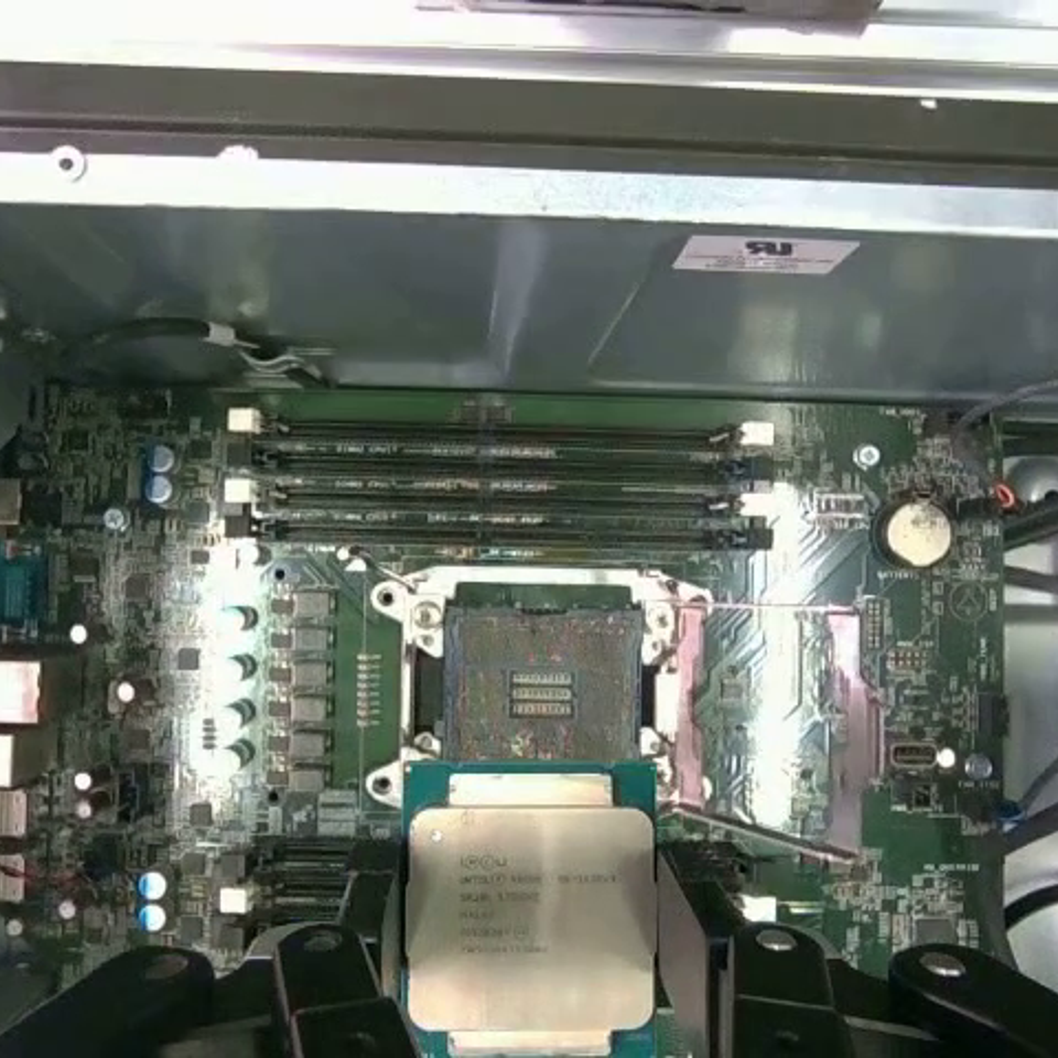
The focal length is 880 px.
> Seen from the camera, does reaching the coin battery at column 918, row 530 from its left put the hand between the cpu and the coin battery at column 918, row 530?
Yes
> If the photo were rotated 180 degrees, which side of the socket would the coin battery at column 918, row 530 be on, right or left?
Left
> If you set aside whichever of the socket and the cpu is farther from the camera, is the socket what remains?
No
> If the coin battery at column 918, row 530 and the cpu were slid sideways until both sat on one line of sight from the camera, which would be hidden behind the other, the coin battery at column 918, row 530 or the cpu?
The coin battery
